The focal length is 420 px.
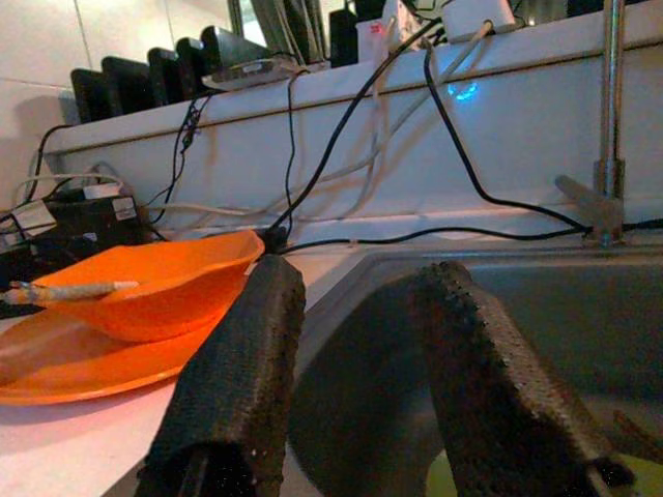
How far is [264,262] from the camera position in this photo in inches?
3.95

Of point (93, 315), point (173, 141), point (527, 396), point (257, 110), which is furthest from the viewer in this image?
point (173, 141)

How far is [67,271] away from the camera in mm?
373

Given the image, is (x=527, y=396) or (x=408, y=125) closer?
(x=527, y=396)

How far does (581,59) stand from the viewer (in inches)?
17.24

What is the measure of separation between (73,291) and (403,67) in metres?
0.414

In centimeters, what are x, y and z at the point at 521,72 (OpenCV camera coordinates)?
(21.1, -19.1, 46.2)

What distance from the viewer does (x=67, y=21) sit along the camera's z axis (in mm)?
818

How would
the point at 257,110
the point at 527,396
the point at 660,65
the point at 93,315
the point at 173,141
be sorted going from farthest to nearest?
1. the point at 173,141
2. the point at 257,110
3. the point at 660,65
4. the point at 93,315
5. the point at 527,396

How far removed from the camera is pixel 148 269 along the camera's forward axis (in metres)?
0.420

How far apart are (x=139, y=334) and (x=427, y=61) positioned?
0.376 metres

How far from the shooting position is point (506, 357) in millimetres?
65

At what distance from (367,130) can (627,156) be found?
0.295m

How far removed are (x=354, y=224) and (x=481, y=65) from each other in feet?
0.813

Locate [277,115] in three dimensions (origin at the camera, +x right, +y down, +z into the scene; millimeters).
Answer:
(-77, -180, 580)

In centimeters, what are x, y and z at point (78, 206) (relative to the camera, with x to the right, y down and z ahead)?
(-38.9, -5.8, 63.5)

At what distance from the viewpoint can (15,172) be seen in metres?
0.717

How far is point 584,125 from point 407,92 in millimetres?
200

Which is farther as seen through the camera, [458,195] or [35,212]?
[35,212]

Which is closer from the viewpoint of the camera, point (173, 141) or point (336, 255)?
point (336, 255)

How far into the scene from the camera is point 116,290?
0.279 meters

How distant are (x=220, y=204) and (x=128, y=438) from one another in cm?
47.2

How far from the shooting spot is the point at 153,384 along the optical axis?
27.2 cm
